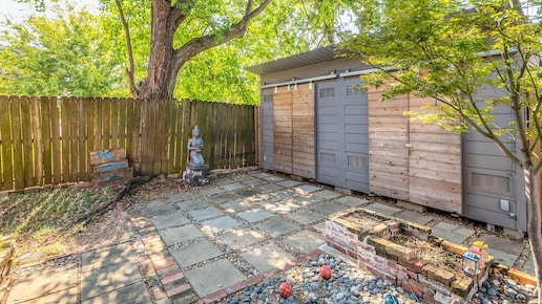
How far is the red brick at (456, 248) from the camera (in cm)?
221.3
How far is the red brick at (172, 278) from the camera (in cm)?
233.0
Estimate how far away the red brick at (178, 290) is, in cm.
214.5
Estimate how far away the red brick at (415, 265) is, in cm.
199.4
